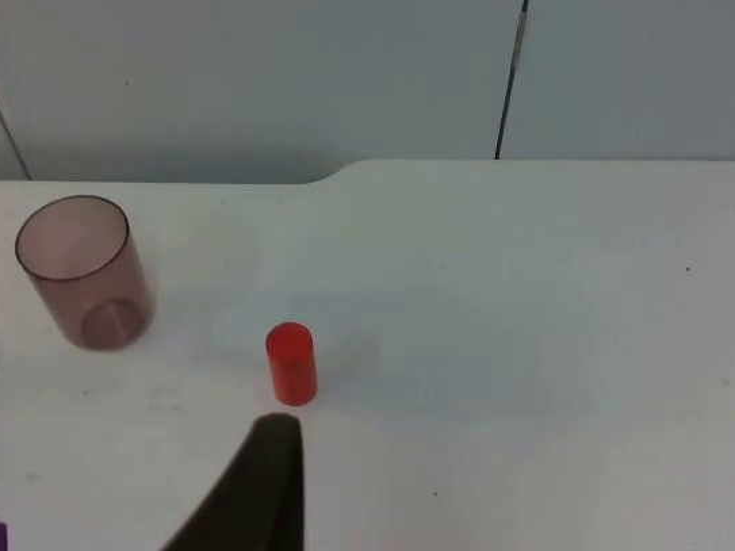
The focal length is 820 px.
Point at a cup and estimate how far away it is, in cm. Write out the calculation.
Location: (76, 252)
Edges: (50, 203), (133, 338)
Apparent size = √((133 − 50)² + (338 − 203)²) = 158 px
True size ≈ 10.9 cm
Distance = focal length × true size ÷ apparent size = 820 × 10.9 ÷ 158 = 56.6 cm
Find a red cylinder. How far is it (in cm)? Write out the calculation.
Location: (290, 340)
Edges: (270, 367), (313, 360)
Apparent size = √((313 − 270)² + (367 − 360)²) = 44 px
True size ≈ 2.7 cm
Distance = focal length × true size ÷ apparent size = 820 × 2.7 ÷ 44 = 50.3 cm
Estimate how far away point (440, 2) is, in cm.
57.1
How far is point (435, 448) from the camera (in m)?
0.528
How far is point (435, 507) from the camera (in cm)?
50.3
